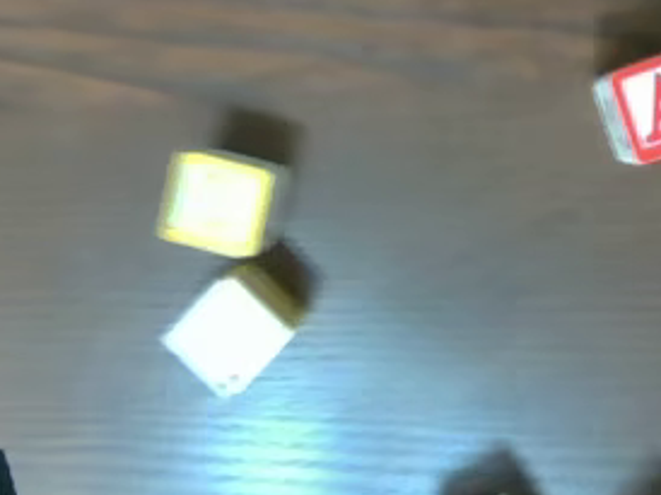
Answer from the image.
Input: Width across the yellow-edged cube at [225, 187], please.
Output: Approximately 3.5 cm
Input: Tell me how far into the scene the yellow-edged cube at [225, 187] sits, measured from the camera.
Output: Approximately 25.7 cm
